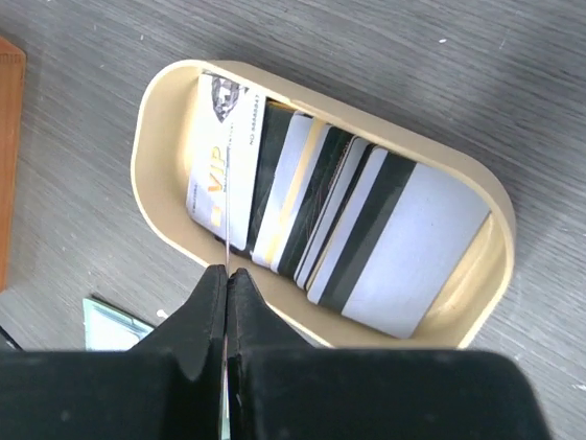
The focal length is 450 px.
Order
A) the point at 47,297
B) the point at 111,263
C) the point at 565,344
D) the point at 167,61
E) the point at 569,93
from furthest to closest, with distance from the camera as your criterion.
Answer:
the point at 47,297 → the point at 111,263 → the point at 167,61 → the point at 565,344 → the point at 569,93

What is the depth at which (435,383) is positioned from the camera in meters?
0.034

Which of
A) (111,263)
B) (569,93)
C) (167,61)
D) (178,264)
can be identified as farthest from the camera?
(111,263)

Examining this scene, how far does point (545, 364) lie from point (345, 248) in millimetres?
105

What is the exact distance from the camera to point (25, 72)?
0.332m

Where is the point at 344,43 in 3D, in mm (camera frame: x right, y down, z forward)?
(24, -84, 220)

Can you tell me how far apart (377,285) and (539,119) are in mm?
96

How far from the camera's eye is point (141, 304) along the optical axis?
0.345 metres

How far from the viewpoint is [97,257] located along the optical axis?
0.355 metres

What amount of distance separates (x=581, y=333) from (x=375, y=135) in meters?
0.128

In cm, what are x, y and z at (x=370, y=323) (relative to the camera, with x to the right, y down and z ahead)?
(3.8, 5.1, 23.1)

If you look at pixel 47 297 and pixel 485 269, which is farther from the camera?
pixel 47 297

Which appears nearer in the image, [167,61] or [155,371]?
[155,371]

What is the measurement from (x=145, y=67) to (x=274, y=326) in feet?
0.778

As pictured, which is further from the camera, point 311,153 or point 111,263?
point 111,263

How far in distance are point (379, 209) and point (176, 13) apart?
0.539 ft

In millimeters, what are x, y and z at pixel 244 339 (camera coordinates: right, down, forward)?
(-9, 22, 85)

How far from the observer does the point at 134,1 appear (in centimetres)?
26.7

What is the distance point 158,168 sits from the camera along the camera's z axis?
262 millimetres

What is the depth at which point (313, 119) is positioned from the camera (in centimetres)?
21.3

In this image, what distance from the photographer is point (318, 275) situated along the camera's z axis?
0.749ft

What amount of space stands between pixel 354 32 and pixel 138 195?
142mm

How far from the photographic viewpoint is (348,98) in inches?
8.91
